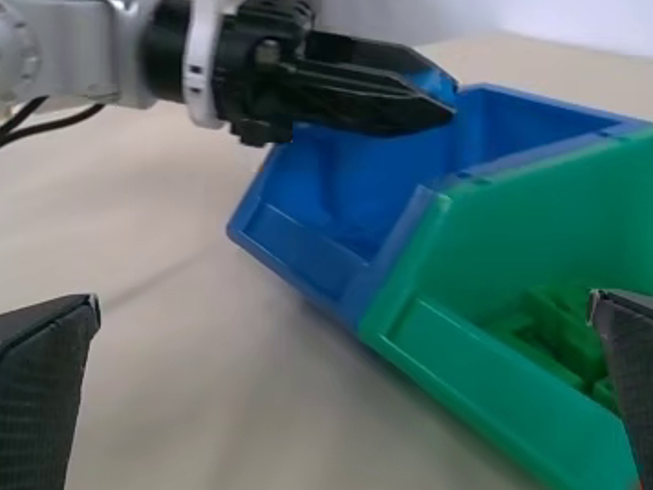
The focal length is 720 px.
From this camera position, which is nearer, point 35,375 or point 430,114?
point 35,375

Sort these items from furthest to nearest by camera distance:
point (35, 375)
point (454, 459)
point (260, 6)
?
1. point (260, 6)
2. point (454, 459)
3. point (35, 375)

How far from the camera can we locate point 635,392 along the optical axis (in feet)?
0.300

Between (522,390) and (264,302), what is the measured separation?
6.44 inches

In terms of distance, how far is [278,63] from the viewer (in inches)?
12.17

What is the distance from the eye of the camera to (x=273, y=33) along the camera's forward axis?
311mm

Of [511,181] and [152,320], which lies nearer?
[511,181]

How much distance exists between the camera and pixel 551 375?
0.230 meters

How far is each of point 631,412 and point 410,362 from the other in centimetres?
17.8

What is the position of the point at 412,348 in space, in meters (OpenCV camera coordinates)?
(0.032, 0.039, 0.273)

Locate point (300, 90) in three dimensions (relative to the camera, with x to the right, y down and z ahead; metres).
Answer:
(-0.011, -0.066, 0.311)

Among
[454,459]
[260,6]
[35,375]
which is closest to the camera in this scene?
[35,375]

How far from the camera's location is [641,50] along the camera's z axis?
0.819 meters

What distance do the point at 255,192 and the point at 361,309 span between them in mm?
104

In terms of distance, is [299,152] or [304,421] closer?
[304,421]

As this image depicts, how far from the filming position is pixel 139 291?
388mm

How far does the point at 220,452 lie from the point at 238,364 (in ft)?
0.185

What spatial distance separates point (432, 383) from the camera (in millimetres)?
261

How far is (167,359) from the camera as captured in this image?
32.6 centimetres

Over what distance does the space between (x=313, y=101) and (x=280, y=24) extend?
3.7 cm

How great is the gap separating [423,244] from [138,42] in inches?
6.50

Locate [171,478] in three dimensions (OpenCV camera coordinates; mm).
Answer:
(-56, 84, 258)

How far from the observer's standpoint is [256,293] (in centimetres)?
37.9
